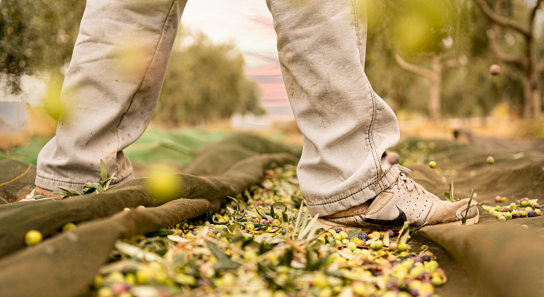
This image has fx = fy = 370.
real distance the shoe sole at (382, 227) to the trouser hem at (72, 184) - 58.6 cm.
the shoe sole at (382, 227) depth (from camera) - 66.7 cm.
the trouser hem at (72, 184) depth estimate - 71.3 cm.
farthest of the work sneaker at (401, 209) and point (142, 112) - Point (142, 112).
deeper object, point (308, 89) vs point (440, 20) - Point (440, 20).
